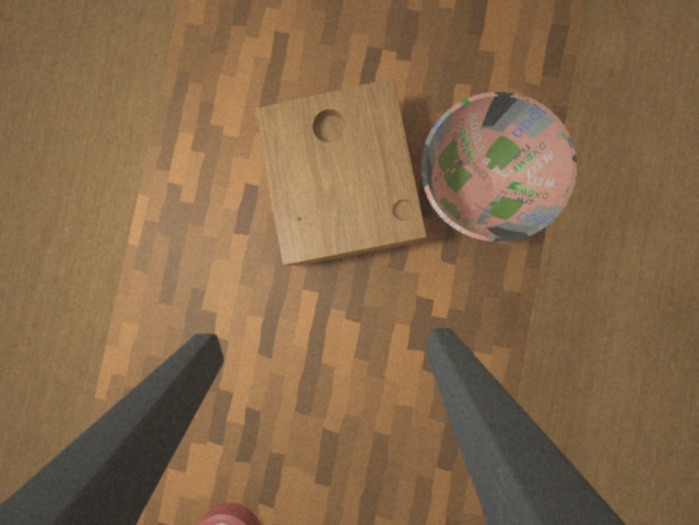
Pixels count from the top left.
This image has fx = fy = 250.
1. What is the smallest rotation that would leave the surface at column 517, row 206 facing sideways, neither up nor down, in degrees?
39
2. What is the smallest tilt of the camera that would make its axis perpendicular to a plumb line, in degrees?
87
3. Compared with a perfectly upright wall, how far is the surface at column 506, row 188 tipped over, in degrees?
43
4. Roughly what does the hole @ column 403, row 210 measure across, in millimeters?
25
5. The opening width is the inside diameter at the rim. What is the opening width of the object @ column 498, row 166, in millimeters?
154
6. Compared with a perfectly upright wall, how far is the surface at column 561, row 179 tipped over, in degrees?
20
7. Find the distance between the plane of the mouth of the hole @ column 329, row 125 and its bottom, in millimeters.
12
